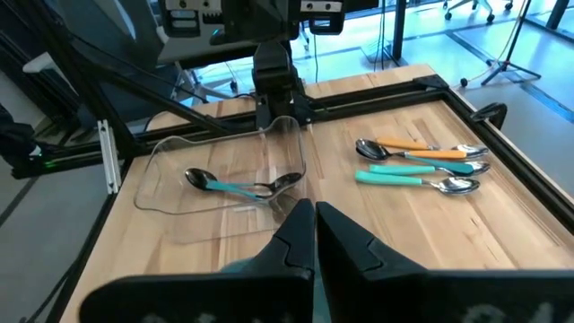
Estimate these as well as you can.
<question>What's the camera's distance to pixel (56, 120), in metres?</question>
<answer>The depth is 2.555 m.</answer>
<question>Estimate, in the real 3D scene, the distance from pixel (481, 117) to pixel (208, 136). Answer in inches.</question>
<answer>The distance is about 22.5 in.</answer>
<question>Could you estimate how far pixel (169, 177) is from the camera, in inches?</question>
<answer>It's 23.7 in away.</answer>
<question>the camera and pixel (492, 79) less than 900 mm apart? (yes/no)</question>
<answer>No</answer>
